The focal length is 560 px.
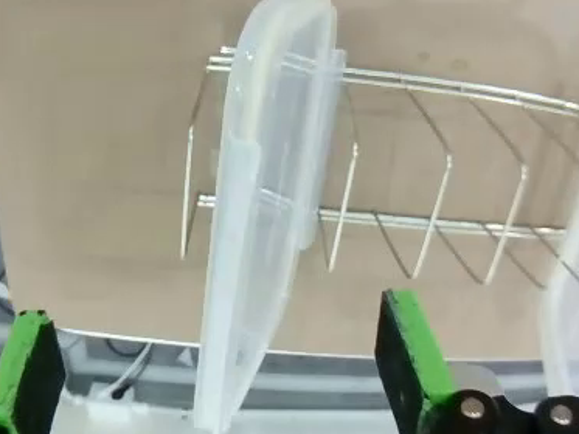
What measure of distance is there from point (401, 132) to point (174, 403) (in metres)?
1.47

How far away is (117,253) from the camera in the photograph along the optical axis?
1.192ft

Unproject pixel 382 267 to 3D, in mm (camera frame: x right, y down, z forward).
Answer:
(62, 34, 373)

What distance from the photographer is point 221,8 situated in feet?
0.97

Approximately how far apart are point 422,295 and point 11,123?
0.974 ft

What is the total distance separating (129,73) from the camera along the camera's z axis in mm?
311

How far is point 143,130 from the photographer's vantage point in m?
0.33

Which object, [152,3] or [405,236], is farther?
[405,236]

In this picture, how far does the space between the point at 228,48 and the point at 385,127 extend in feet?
0.34

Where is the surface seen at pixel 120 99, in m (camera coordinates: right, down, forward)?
(-0.099, -0.069, 0.317)

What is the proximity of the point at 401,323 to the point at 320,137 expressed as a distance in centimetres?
21.4

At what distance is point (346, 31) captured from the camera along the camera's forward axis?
1.005ft

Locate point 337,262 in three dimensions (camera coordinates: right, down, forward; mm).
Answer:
(32, 30, 370)

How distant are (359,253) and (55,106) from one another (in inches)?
8.46

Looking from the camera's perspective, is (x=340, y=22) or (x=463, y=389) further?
(x=340, y=22)

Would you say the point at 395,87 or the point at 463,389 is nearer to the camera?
the point at 463,389

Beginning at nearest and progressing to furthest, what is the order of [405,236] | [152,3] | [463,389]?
[463,389], [152,3], [405,236]

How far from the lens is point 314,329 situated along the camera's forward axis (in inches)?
15.50

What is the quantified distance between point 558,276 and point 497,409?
0.26 metres

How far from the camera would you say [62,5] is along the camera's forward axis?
29.1 cm

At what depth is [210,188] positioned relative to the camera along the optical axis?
34.3cm

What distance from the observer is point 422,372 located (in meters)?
0.11

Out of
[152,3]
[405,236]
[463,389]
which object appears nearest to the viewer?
[463,389]
